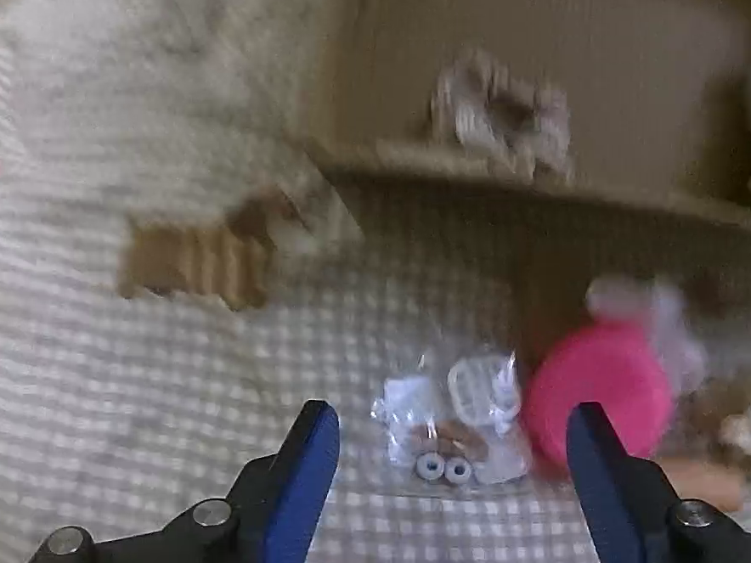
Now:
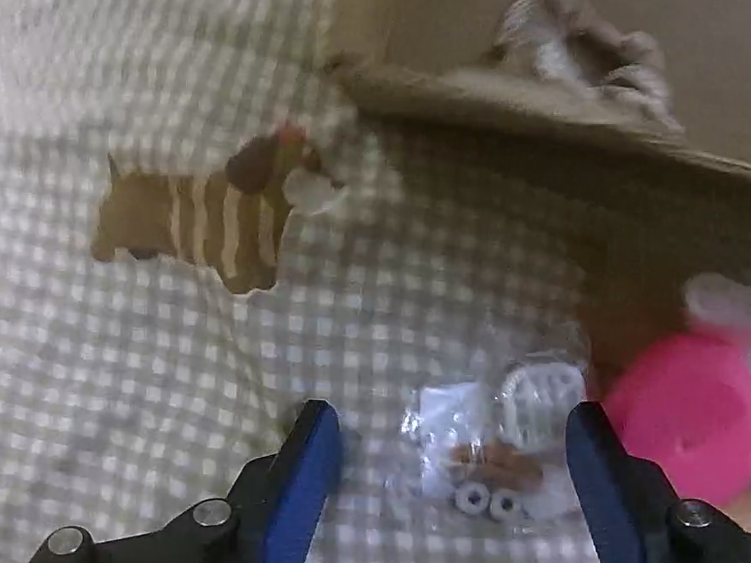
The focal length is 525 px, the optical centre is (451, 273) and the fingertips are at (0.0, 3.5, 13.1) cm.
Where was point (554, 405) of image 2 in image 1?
[490, 389]
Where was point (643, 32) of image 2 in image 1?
[552, 87]
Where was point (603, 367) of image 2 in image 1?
[530, 359]
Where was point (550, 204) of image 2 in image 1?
[480, 234]
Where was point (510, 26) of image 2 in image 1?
[440, 93]
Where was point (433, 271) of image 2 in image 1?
[389, 292]
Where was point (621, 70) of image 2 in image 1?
[532, 122]
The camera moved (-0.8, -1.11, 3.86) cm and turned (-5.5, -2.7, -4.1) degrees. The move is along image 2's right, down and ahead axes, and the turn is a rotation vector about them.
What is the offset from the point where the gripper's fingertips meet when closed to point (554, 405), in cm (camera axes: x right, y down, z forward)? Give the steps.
Match in image 1: (490, 389)
Lens distortion: small
Corrected for the turn = (490, 389) rotated by (5.5, 2.7, 4.1) degrees = (508, 341)
Parallax in y = 341 − 405 = -64 px
Pixels from centre = 341 − 273 = 68 px
Depth = (focal length × move down − pixels from centre × move ahead) ÷ parallax = (525 × (-1.11) − 68 × 3.86) ÷ (-64) = (-582.75 − 262.48) ÷ (-64) = -845.23 ÷ (-64) = 13.2 cm
Right of the camera ≈ 2.7 cm
Down from the camera ≈ 3.5 cm
From the fingertips = (right, down, depth) − fingertips = (2.7, 3.5, 13.2) − (0.0, 3.5, 13.1) = (2.7, 0.0, 0.1) cm
Would the fingertips close on that exact spot? maybe
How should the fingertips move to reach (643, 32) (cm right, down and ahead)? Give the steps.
Match in image 1: (552, 87)
Lens distortion: too large to triangulate
Depth ≈ 15.9 cm
Right of the camera ≈ 6.6 cm
Down from the camera ≈ -8.3 cm
From the fingertips = (right, down, depth) − fingertips = (6.6, -8.3, 15.9) − (0.0, 3.5, 13.1) = (6.6, -11.8, 2.8) cm
Would the fingertips close on that exact spot? no
